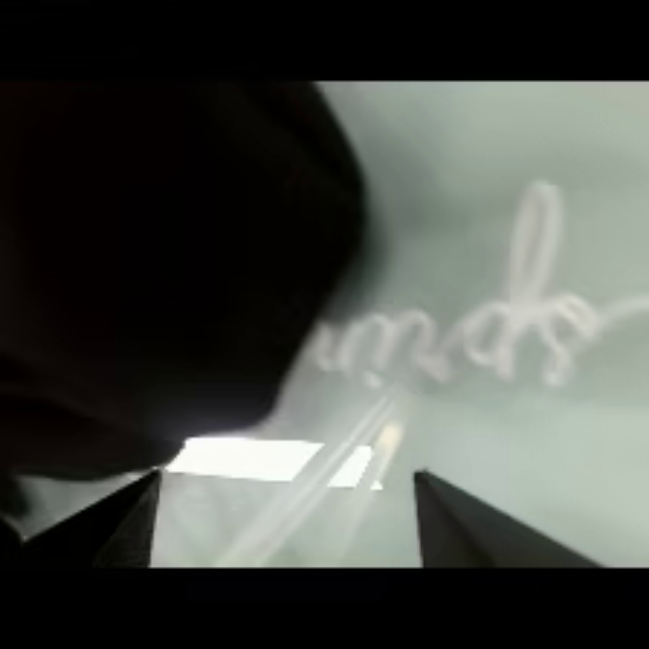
camera range to the spot at x=354, y=262: 18.9 centimeters.
lens-to-spot at x=606, y=195 distance: 14.6 centimeters.
depth to the spot at x=436, y=354: 18.7 centimeters.
camera-to-spot at x=467, y=302 distance: 17.4 centimeters.
